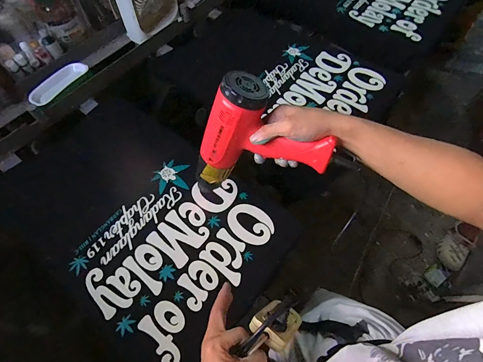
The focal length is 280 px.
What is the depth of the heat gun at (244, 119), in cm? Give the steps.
Opposite edges: (201, 141), (336, 141)
Real size: about 22.6 cm
Size in pixels = 336 - 201 = 135 px
Depth = focal length * real size / size in pixels = 280 * 22.6 / 135 = 46.9 cm
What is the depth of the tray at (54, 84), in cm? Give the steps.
Opposite edges: (31, 103), (82, 63)
Real size: about 18.3 cm
Size in pixels = sqrt((82 - 31)^2 + (103 - 63)^2) = 65 px
Depth = focal length * real size / size in pixels = 280 * 18.3 / 65 = 78.8 cm
